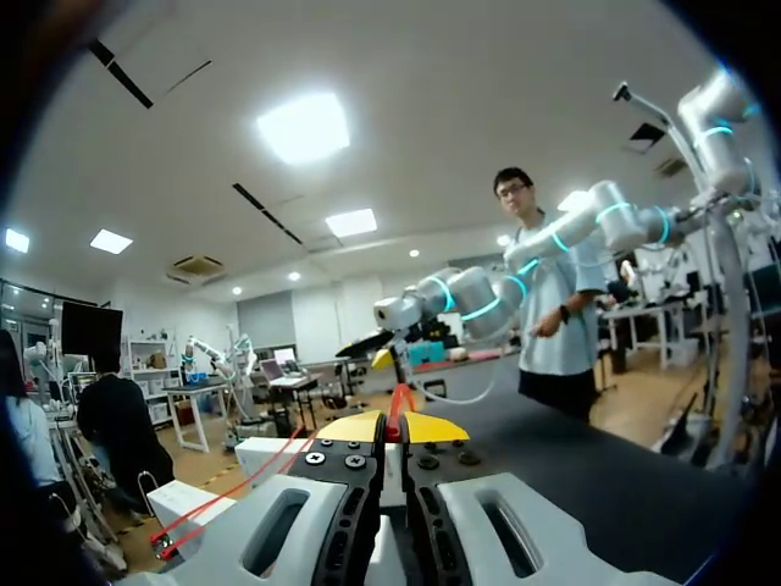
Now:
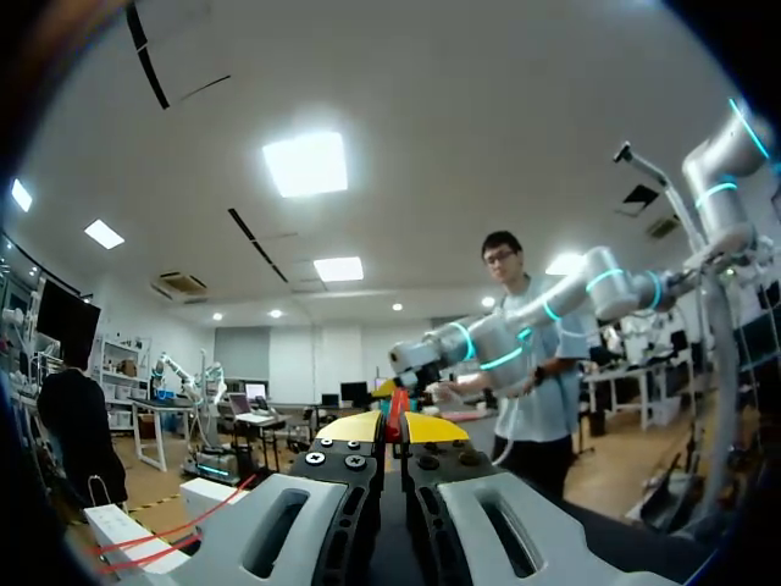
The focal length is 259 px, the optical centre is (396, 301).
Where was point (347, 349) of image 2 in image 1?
[369, 300]
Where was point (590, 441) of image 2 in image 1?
[612, 378]
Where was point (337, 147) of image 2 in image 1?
[333, 105]
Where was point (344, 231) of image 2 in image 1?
[352, 185]
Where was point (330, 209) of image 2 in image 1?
[334, 166]
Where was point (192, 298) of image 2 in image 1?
[209, 278]
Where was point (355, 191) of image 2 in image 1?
[358, 145]
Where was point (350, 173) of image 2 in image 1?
[351, 130]
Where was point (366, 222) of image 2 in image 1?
[373, 174]
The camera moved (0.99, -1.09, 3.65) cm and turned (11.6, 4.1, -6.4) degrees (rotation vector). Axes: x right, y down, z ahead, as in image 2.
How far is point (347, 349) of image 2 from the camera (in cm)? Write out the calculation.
Same point in image 1: (369, 300)
Lens distortion: small
Corrected for the turn = (369, 300) rotated by (-11.6, -4.1, 6.4) degrees = (347, 349)
Parallax in x = 347 - 347 = 0 px, too small to triangulate
Depth ~ 493.0 cm
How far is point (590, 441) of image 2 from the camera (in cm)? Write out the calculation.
Same point in image 1: (612, 378)
Lens distortion: too large to triangulate
Depth ~ 216.4 cm
